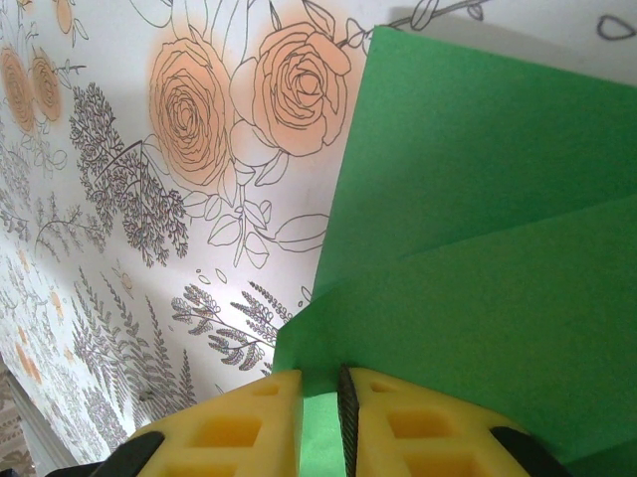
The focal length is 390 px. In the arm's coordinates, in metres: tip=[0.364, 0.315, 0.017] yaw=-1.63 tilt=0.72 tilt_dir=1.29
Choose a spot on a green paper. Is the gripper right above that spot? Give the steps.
Green paper: at (472, 143)
Where the gripper would land: (326, 386)
Offset right in the picture ≈ 0.029 m
Offset up in the picture ≈ 0.058 m
Picture right, in the arm's axes = (cos(yaw), sin(yaw)) = (cos(-1.63), sin(-1.63)) = (-0.059, -0.998)
Picture up, in the arm's axes = (-sin(yaw), cos(yaw)) = (0.998, -0.059)
Move = offset right × picture right + offset up × picture up = 0.029 × (-0.059, -0.998) + 0.058 × (0.998, -0.059) = (0.056, -0.032) m
Goal = tip + move = (0.364, 0.315) + (0.056, -0.032) = (0.420, 0.283) m
Distance to move = √(0.056² + (-0.032)²) = 0.064 m
Lined up (within 0.02 m)? 0.064 ≥ 0.02, so no
